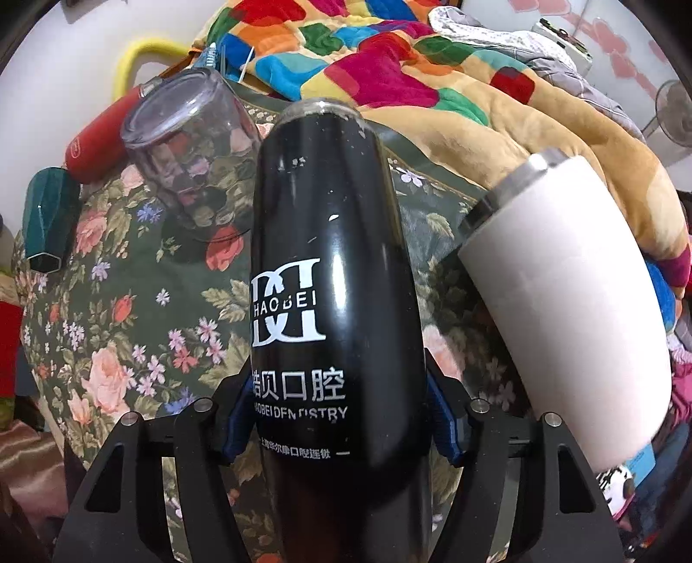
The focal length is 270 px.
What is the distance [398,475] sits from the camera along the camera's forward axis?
6.4 cm

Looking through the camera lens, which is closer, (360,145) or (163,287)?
(360,145)

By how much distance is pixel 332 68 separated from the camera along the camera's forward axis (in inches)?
11.37

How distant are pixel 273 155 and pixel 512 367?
158 mm

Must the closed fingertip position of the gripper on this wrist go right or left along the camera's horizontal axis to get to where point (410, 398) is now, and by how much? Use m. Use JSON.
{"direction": "right", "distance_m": 0.020}

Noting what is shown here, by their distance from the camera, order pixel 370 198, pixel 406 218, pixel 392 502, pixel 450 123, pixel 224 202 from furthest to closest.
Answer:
pixel 450 123
pixel 406 218
pixel 224 202
pixel 370 198
pixel 392 502

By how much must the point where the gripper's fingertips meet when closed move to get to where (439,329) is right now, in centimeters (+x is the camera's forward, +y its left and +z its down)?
(0.0, -5.1, -1.5)

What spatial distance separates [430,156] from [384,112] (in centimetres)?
8.1

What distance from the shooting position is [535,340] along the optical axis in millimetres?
81

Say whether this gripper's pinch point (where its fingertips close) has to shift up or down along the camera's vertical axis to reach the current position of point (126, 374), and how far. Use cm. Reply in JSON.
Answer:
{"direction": "down", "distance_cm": 2.1}

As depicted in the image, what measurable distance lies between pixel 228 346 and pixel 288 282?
3.05 inches

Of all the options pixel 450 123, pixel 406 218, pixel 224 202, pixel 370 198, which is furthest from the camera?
pixel 450 123

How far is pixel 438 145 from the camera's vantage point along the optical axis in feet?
0.888

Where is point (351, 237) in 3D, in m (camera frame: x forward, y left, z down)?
(0.079, -0.004, -0.015)

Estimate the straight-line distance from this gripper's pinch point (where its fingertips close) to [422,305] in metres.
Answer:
0.050

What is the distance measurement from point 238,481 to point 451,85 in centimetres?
53.6

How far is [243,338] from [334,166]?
9.5 cm

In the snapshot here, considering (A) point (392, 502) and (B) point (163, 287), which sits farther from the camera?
(B) point (163, 287)

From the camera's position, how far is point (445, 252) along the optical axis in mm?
140

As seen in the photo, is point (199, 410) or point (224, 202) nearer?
point (199, 410)

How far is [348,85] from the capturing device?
0.937 ft

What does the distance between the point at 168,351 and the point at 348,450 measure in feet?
0.403

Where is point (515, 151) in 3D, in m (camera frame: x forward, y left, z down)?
(0.282, -0.252, -0.191)

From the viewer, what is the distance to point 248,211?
0.144 metres

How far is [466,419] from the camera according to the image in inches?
2.71

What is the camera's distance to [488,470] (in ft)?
0.155

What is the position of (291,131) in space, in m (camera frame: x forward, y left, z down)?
(0.094, 0.019, -0.063)
